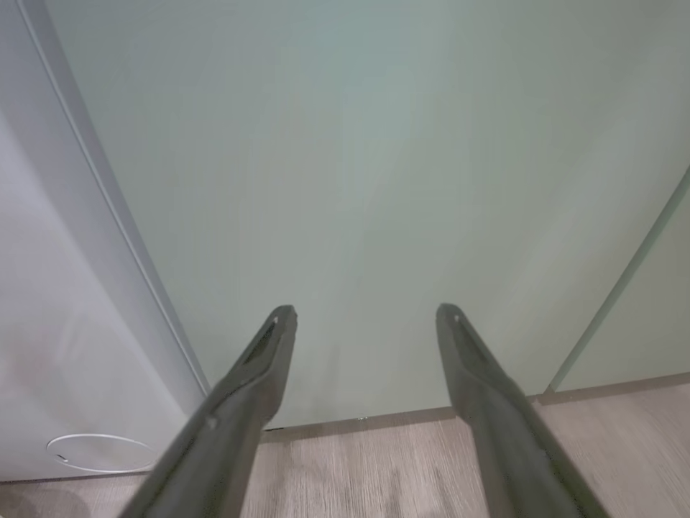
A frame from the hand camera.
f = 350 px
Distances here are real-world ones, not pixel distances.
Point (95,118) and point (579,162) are 31.4 centimetres apart.
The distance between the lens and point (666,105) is 23.5 centimetres.
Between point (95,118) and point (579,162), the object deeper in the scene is point (579,162).
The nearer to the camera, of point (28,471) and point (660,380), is point (28,471).
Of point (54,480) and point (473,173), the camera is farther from point (54,480).
